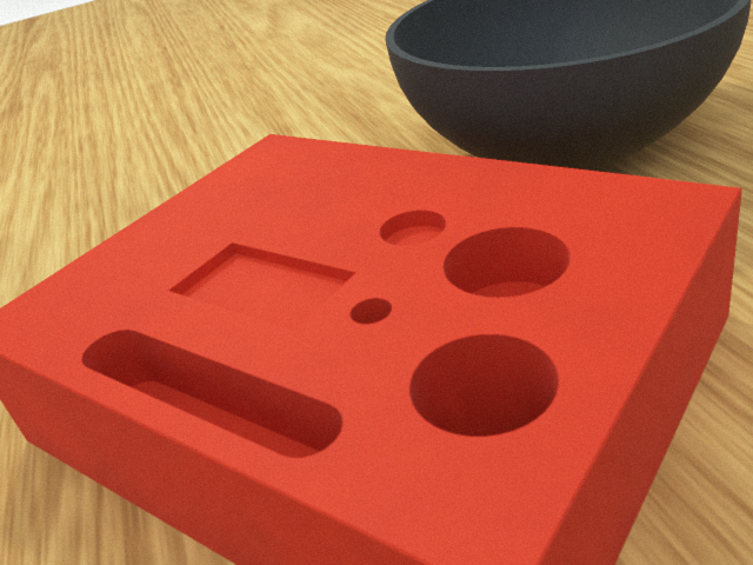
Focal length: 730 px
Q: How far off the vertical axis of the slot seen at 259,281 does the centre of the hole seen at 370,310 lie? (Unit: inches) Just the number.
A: 1.8
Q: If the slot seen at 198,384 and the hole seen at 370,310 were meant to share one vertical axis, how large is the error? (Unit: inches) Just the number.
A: 2.1
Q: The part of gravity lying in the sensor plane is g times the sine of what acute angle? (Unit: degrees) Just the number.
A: 56
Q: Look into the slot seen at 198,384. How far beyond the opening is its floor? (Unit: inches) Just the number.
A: 0.9
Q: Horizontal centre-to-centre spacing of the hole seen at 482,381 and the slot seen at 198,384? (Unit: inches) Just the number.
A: 3.1
